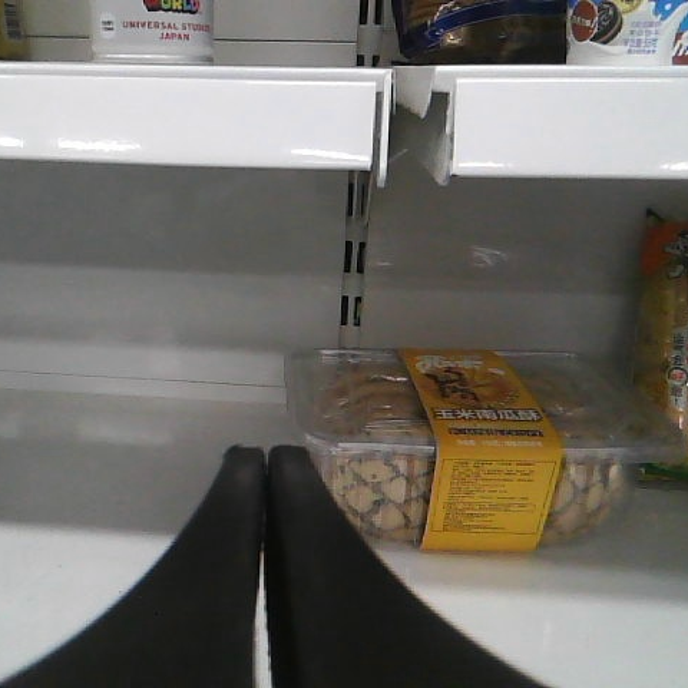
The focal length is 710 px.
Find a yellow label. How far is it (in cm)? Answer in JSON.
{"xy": [499, 445], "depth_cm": 41.4}
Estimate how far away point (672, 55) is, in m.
0.317
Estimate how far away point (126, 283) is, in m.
0.638
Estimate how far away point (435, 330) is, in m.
0.620
